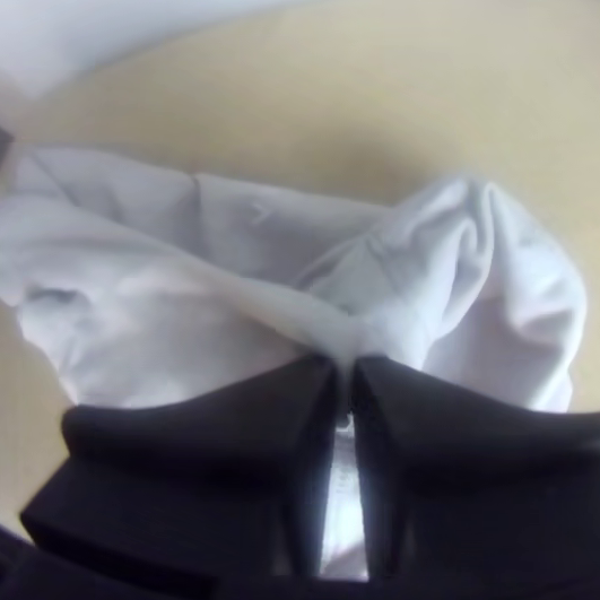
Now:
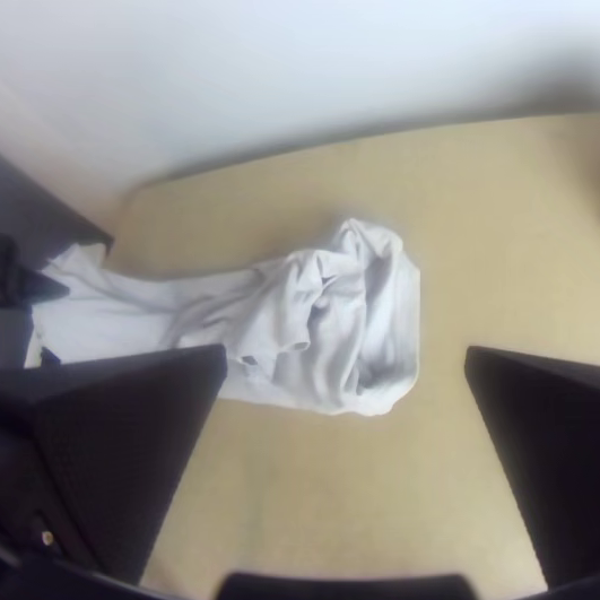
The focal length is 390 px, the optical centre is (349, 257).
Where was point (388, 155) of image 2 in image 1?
[325, 28]
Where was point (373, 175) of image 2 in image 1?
[292, 59]
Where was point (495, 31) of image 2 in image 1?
out of view
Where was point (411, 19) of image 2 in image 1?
out of view
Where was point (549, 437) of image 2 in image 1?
on the gripper
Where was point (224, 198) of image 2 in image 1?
[95, 105]
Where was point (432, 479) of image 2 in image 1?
out of view
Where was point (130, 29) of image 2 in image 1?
out of view
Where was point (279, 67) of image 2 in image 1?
out of view
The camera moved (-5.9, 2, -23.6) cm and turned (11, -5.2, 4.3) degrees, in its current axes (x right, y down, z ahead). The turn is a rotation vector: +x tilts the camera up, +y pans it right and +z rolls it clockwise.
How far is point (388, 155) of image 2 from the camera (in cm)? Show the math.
Same point in image 1: (325, 28)
Lens distortion: too large to triangulate
Estimated depth: about 52.9 cm
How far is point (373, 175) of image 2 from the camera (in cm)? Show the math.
Same point in image 1: (292, 59)
Lens distortion: too large to triangulate
Estimated depth: about 52.2 cm
